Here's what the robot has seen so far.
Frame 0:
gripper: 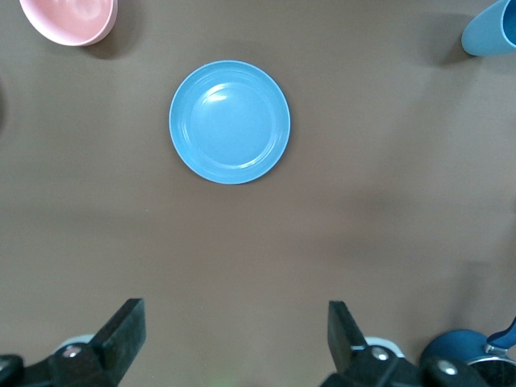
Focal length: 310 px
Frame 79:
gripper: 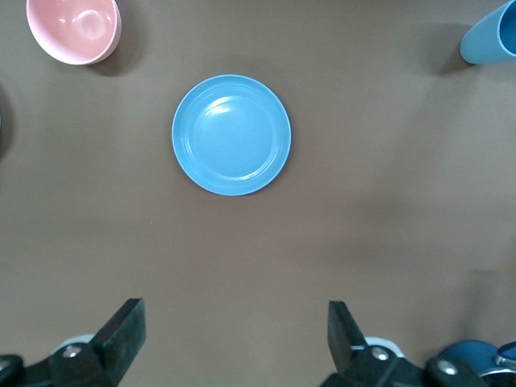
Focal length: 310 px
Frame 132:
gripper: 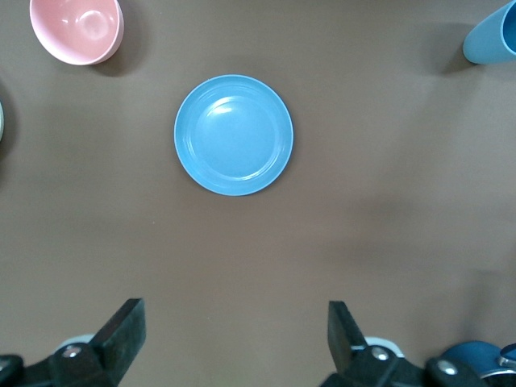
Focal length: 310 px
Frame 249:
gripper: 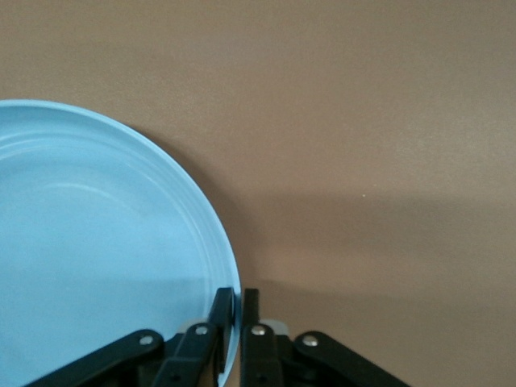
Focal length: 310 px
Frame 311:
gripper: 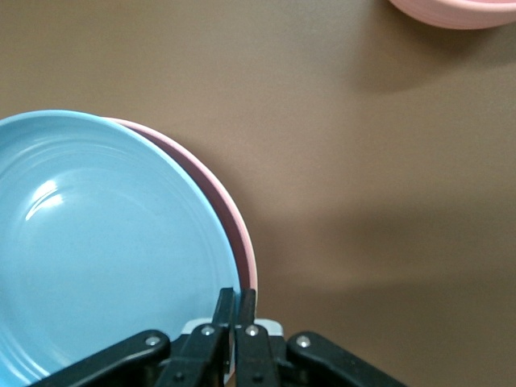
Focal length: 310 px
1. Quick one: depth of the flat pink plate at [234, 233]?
17.7 cm
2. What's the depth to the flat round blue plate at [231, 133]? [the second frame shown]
53.3 cm
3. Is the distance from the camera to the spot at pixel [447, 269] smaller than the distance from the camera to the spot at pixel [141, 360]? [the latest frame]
No
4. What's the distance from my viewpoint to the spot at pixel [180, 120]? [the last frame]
21.9 cm
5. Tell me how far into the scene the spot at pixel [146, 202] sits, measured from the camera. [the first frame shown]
56.4 cm
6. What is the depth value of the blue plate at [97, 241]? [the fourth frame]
16.9 cm
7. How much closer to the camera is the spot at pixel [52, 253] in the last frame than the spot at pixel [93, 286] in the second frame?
42.8 cm
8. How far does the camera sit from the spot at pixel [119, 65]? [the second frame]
52.1 cm
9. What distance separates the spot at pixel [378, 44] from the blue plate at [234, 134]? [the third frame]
27.6 cm
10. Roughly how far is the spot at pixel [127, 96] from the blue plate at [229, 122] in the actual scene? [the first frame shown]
18.0 cm
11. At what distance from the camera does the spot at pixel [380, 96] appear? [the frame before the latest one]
16.5 cm
